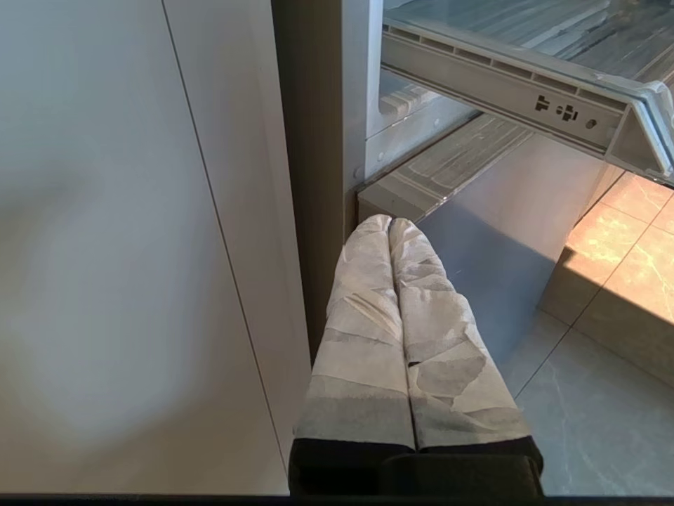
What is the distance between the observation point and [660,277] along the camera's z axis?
54.05 inches

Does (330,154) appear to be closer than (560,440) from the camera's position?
Yes

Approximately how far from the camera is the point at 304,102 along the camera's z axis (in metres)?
0.350

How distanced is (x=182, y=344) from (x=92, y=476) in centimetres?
13.1

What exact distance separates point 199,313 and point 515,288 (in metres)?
0.579

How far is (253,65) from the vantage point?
28.5 cm

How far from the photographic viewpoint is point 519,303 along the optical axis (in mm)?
883

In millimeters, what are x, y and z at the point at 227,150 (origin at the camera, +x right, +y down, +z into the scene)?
(-72, -68, 304)

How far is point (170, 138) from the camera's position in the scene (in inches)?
10.56

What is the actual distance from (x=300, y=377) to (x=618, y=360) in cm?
100.7

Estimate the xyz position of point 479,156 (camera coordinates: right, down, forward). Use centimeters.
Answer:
(13.6, -9.2, 43.2)

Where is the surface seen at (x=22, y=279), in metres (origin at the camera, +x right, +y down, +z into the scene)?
(-0.169, 0.014, 0.248)

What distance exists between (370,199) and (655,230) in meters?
1.536

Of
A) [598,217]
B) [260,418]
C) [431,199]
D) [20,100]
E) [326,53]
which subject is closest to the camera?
[20,100]

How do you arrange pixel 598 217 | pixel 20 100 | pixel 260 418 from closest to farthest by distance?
pixel 20 100 < pixel 260 418 < pixel 598 217

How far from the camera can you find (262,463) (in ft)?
2.000

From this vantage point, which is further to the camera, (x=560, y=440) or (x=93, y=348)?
(x=560, y=440)

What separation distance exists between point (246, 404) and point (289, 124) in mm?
300

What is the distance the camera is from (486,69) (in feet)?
1.107

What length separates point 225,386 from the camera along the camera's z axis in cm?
44.7

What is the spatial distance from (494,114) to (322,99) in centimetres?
13.1

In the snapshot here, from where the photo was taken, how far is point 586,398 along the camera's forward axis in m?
1.106

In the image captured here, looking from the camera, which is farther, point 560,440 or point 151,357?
point 560,440
